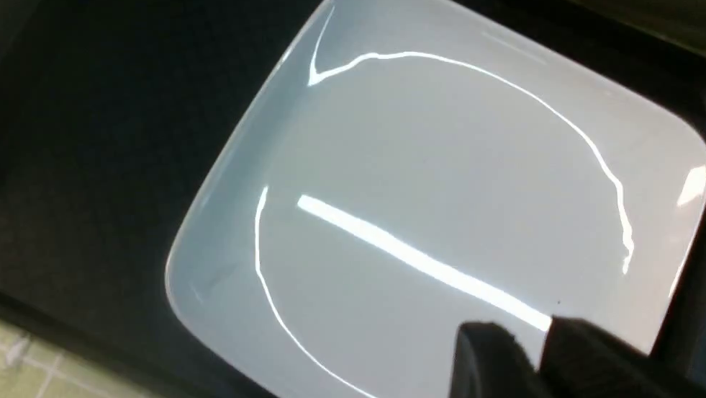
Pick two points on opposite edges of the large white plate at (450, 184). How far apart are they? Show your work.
True span ≈ 24.7 cm
Edges: (233, 134), (650, 346)
Span in pixels = √((650 − 233)² + (346 − 134)²) = 468 px
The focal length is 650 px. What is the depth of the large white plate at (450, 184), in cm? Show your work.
Distance = focal length × true span / span in pixels = 650 × 24.7 / 468 = 34.3 cm
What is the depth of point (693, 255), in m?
0.35
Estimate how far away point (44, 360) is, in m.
0.34
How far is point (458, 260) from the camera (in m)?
0.36
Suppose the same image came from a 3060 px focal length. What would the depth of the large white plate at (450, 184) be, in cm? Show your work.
Distance = focal length × true span / span in pixels = 3060 × 24.7 / 468 = 161.5 cm
